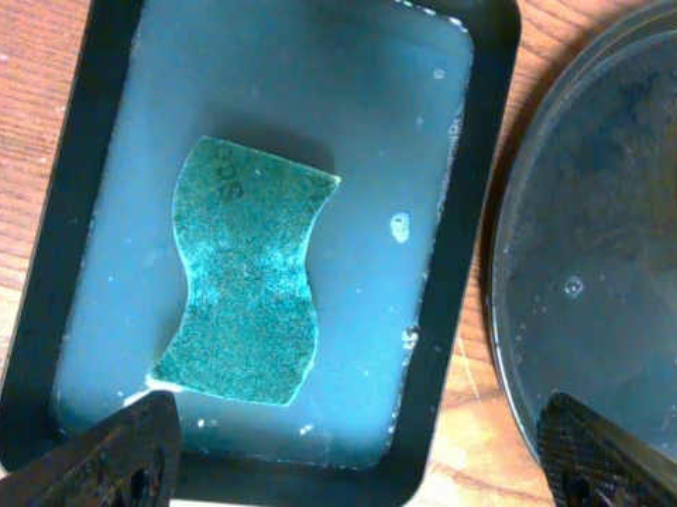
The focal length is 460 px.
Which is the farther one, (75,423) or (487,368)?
(487,368)

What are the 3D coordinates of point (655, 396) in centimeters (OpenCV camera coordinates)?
(20.6, 9.3, 28.6)

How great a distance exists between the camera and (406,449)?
9.58 inches

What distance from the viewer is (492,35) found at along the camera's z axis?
24.0 cm

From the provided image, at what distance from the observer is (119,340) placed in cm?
22.7

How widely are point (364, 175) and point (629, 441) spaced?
0.193 m

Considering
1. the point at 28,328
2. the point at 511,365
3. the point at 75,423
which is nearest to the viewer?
the point at 28,328

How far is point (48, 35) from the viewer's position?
217 millimetres

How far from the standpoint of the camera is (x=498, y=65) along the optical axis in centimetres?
23.6

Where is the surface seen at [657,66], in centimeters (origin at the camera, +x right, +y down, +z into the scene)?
(20.0, -11.7, 27.5)

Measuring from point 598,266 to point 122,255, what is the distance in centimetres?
26.9

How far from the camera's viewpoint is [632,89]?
27.2 cm

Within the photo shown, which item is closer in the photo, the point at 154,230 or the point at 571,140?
the point at 154,230

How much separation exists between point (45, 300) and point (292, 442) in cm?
13.7

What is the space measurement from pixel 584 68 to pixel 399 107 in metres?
0.114

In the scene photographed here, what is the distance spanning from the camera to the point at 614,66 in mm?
269

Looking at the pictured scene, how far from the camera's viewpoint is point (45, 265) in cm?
19.6

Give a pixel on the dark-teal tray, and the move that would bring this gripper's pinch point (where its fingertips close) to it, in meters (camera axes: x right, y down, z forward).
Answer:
(375,310), offset (0.017, -0.003, 0.154)

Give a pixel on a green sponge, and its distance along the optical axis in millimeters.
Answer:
[244,268], 230 millimeters
